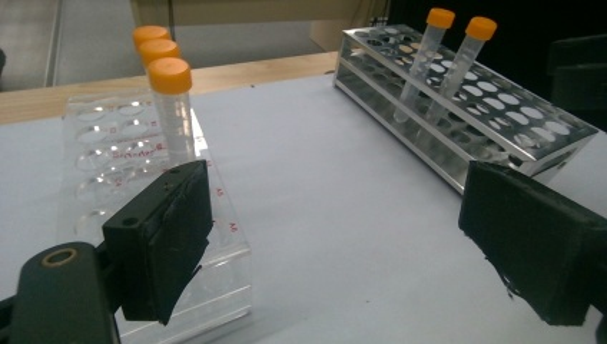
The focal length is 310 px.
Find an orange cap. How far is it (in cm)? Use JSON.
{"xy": [169, 72], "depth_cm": 15.5}
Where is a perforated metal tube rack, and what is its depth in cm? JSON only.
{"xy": [500, 126], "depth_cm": 24.6}
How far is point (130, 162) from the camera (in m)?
0.178
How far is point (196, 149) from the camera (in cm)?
19.4
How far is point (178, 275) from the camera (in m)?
0.076
